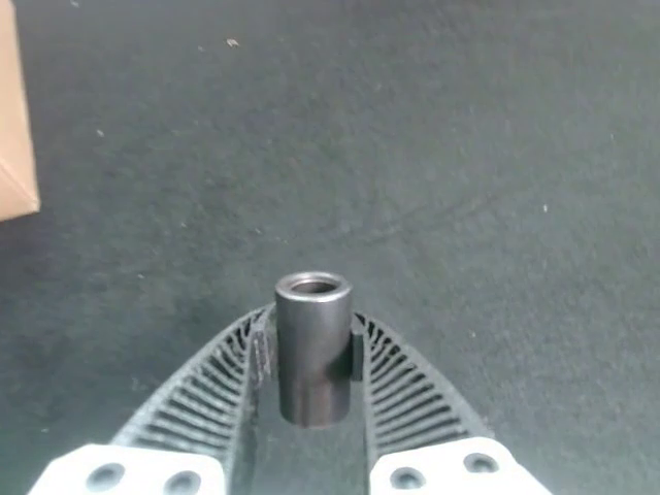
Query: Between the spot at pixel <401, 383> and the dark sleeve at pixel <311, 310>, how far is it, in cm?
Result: 2.8 centimeters
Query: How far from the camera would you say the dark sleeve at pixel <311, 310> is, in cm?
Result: 11.3 centimeters
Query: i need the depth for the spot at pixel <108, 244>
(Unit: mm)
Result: 201 millimeters
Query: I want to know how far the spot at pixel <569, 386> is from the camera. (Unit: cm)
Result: 17.6 centimeters
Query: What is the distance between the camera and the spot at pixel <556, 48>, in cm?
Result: 27.6 centimeters
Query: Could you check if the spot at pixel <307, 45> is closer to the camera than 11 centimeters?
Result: no
